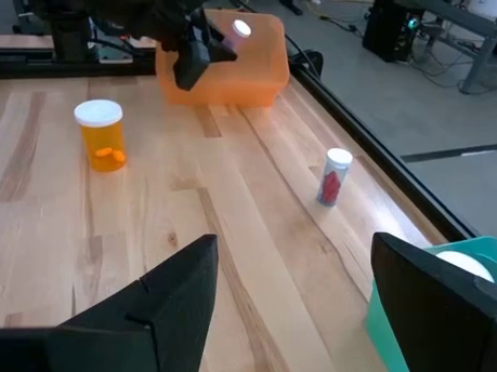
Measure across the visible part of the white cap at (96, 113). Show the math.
Real size ≈ 4.5 cm
Edge pixels: (74, 113), (121, 113)
Apparent size = 121 - 74 = 47 px
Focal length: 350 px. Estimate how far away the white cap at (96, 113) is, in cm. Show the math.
Depth = focal length · real size / apparent size = 350 · 4.5 / 47 = 33.5 cm
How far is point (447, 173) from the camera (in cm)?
200.2
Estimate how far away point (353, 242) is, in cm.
35.1
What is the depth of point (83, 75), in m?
0.544
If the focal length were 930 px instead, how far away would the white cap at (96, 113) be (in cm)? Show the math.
Depth = focal length · real size / apparent size = 930 · 4.5 / 47 = 89.0 cm
